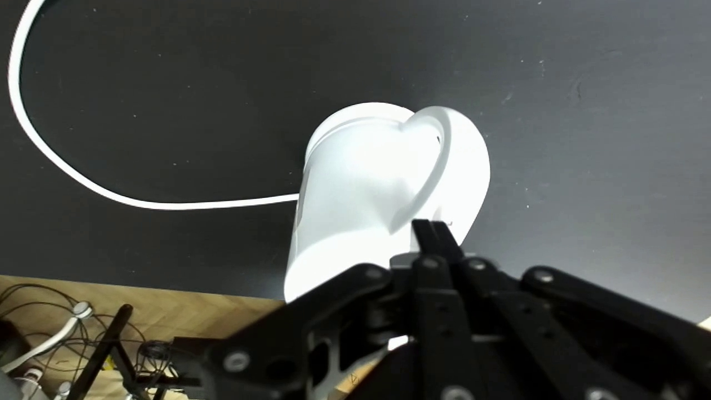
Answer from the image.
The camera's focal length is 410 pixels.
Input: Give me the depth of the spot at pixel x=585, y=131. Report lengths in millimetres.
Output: 394 mm.
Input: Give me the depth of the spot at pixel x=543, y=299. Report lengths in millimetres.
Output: 114 mm.
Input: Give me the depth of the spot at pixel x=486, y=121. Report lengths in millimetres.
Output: 389 mm.
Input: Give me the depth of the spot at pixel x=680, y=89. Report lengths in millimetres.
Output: 366 mm.
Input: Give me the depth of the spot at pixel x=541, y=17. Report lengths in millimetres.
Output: 331 mm.
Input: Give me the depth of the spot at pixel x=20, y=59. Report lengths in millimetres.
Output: 362 mm.
